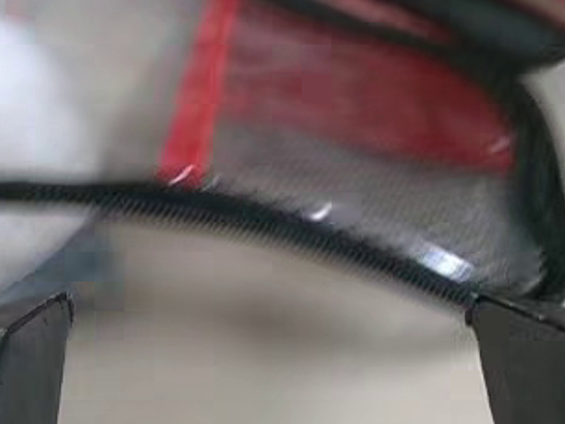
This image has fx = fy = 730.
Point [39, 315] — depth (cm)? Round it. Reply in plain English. Close to 8 cm.
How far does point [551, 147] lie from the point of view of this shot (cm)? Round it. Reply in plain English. It's about 25 cm away.
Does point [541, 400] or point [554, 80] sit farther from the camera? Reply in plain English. Point [554, 80] is more distant.
